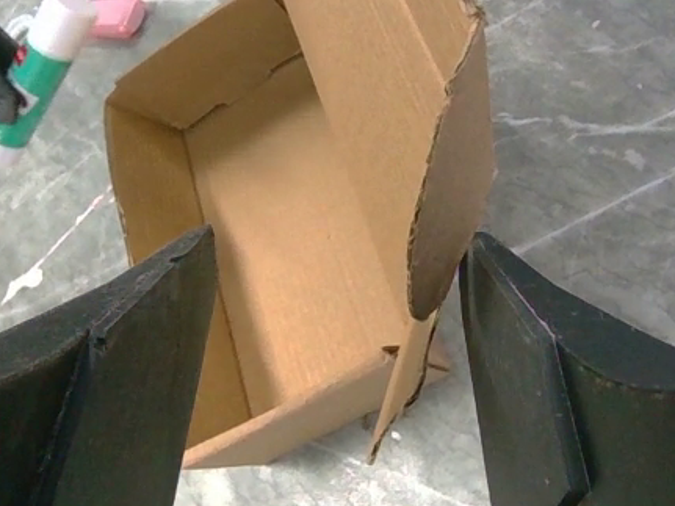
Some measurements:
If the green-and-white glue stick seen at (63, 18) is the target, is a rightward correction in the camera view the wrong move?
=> yes
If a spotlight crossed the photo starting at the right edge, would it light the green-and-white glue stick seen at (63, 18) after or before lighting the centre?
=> after
